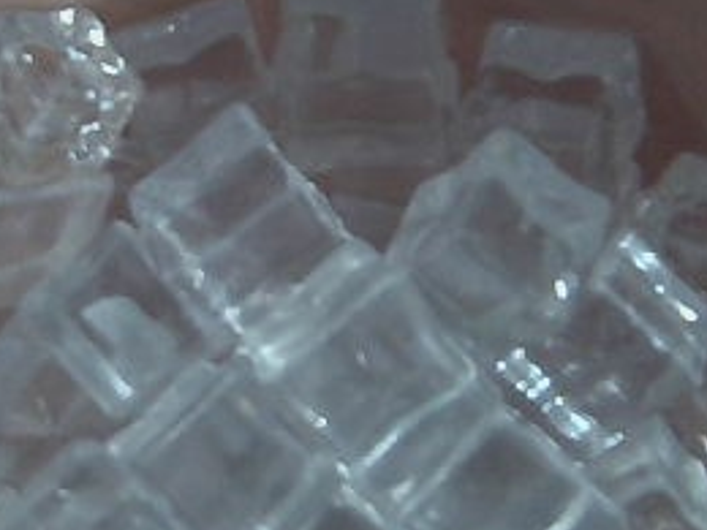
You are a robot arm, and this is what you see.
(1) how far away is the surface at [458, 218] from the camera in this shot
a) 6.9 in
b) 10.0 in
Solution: a) 6.9 in
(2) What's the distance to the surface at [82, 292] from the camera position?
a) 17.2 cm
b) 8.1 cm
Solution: a) 17.2 cm
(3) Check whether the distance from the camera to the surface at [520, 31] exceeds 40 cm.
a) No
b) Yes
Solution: a) No
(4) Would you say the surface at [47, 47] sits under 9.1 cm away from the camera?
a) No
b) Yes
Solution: a) No
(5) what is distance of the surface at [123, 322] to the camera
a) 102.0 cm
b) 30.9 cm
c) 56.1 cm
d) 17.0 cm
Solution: d) 17.0 cm
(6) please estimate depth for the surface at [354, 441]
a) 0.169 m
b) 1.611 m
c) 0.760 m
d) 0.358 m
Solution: a) 0.169 m
